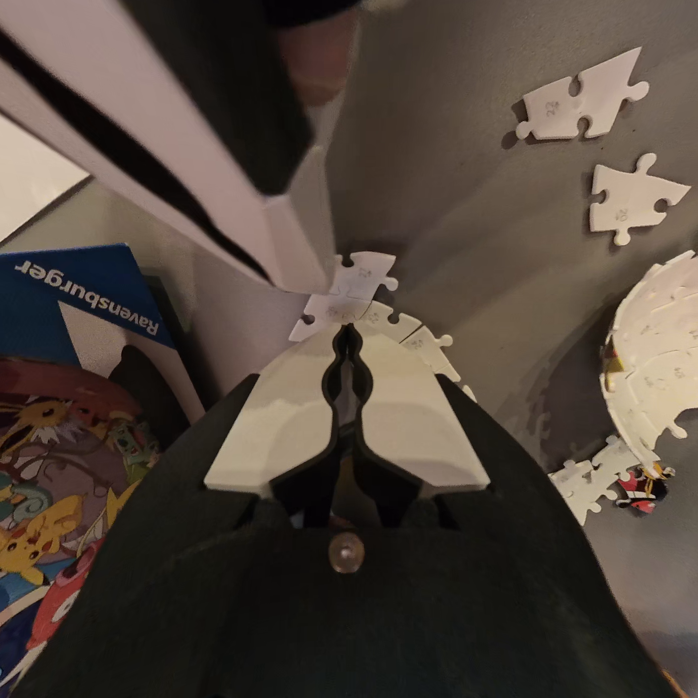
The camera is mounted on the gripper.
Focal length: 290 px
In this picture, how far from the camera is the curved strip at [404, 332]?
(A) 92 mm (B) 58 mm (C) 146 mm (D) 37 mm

C

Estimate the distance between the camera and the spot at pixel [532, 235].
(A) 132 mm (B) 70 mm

A

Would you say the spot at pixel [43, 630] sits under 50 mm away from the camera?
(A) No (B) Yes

A

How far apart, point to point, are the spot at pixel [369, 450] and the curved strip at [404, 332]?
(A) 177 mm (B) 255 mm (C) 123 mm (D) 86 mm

D

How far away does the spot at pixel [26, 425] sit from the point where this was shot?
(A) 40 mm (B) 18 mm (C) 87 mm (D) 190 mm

C

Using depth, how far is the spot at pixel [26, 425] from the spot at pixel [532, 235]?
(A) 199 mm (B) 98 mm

A

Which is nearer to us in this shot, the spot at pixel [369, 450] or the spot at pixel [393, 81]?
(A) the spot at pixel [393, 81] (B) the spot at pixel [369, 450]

B

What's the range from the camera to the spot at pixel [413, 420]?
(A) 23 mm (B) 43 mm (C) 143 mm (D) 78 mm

D

